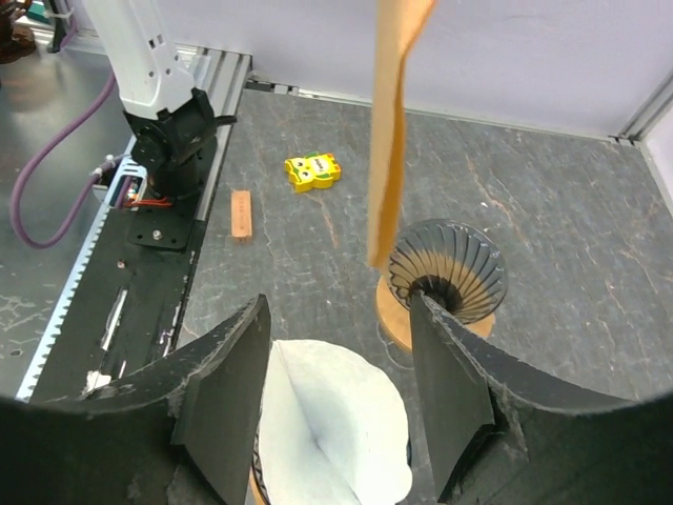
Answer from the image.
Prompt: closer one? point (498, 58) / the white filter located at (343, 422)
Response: Depth-wise, of point (498, 58) and the white filter located at (343, 422), the nearer is the white filter located at (343, 422).

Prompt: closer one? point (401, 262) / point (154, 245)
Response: Depth-wise, of point (401, 262) and point (154, 245), the nearer is point (401, 262).

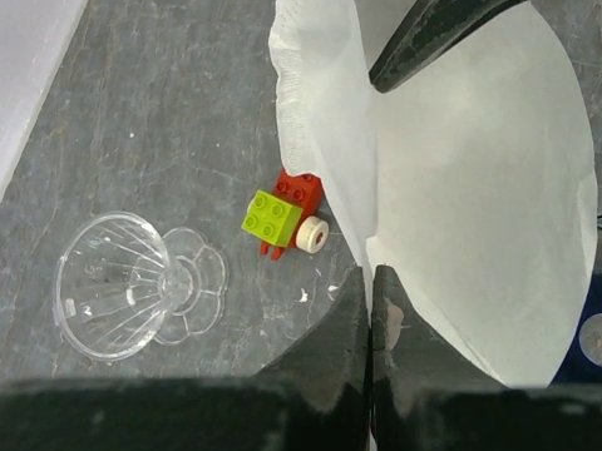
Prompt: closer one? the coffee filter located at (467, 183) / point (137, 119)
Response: Depth-wise, of the coffee filter located at (467, 183) and point (137, 119), the nearer is the coffee filter located at (467, 183).

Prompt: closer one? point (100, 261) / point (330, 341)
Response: Depth-wise, of point (100, 261) and point (330, 341), the nearer is point (330, 341).

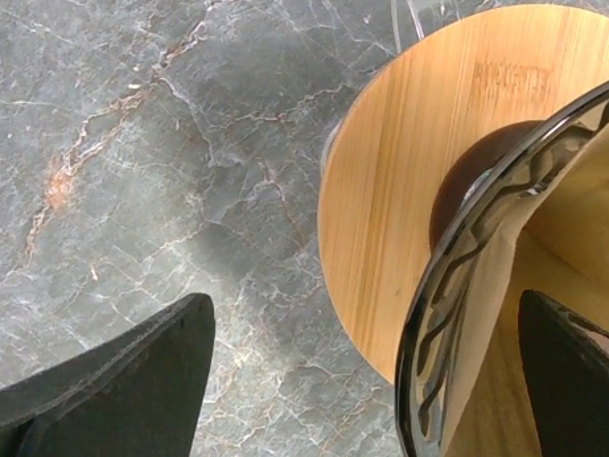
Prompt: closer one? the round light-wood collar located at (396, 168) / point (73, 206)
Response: Depth-wise, of the round light-wood collar located at (396, 168) and point (73, 206), the nearer is the round light-wood collar located at (396, 168).

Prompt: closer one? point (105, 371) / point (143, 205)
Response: Depth-wise, of point (105, 371) and point (143, 205), the nearer is point (105, 371).

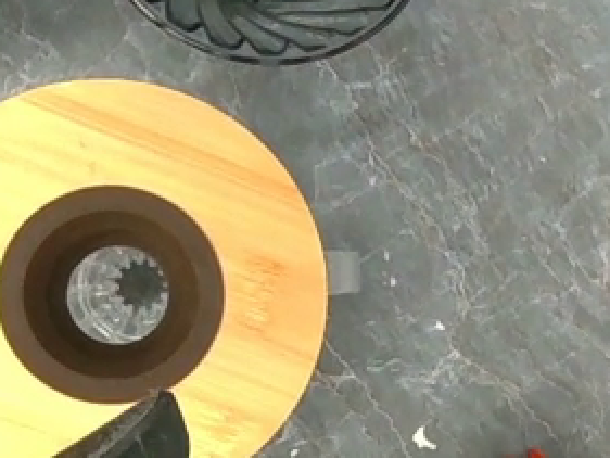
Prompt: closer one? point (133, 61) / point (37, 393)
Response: Depth-wise, of point (133, 61) and point (37, 393), the nearer is point (37, 393).

